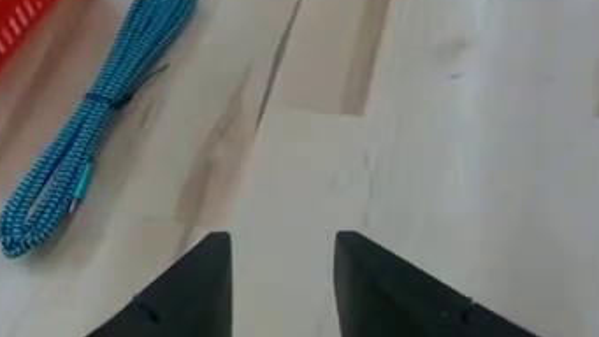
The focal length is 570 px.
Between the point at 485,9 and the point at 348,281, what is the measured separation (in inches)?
8.40

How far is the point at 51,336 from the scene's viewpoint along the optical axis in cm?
21.0

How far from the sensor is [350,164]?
0.775ft

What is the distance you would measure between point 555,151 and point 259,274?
12.3cm

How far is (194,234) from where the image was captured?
0.227 m

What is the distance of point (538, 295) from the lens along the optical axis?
201mm

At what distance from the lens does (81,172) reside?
0.237 metres

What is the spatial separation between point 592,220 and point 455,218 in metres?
0.046

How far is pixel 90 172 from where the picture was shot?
0.241 metres

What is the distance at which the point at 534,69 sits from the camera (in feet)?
0.823

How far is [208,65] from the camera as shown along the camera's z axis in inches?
10.81

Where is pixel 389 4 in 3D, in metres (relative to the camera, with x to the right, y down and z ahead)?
(0.042, -0.080, 0.281)

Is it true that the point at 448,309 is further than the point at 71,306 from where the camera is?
No

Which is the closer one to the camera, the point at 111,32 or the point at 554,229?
the point at 554,229

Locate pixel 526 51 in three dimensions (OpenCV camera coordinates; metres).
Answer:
(0.096, -0.050, 0.256)

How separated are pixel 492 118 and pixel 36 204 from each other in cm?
19.1

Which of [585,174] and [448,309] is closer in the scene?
[448,309]
